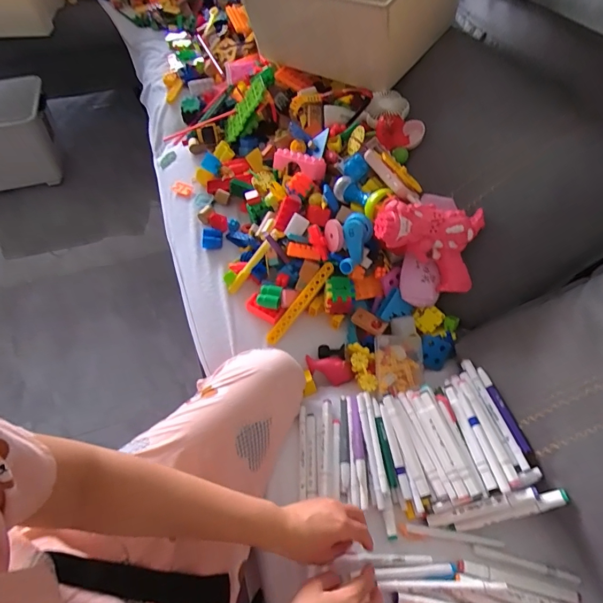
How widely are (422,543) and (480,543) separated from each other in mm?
79

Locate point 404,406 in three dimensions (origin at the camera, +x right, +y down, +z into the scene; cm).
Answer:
(15.8, 16.1, 59.3)

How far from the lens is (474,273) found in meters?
0.690

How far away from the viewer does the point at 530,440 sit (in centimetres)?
52.0

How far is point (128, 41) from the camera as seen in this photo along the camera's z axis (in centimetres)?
151.1

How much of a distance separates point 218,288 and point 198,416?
28.5 centimetres

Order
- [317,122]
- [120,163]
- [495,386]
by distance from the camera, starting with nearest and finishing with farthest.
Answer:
[495,386] < [317,122] < [120,163]

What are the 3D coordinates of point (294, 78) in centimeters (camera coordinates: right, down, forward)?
(-1.6, -53.0, 91.7)

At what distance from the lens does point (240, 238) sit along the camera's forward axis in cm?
78.8

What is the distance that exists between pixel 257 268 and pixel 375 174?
279mm

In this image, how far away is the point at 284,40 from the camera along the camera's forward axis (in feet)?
3.524

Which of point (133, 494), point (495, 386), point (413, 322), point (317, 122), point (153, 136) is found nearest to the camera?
point (133, 494)

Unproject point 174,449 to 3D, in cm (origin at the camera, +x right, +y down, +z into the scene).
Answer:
(-16.5, 19.1, 49.8)

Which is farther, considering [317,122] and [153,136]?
[153,136]

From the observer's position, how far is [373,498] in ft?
1.787

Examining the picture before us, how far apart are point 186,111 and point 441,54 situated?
0.651 meters

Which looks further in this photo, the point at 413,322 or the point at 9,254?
the point at 9,254

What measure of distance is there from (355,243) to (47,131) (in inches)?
50.71

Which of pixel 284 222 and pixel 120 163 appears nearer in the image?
pixel 284 222

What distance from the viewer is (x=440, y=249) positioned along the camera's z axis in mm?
640

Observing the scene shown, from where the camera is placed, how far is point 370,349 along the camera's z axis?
66.9 cm

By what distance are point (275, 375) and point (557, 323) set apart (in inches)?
16.76

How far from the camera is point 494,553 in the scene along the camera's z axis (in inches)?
20.30
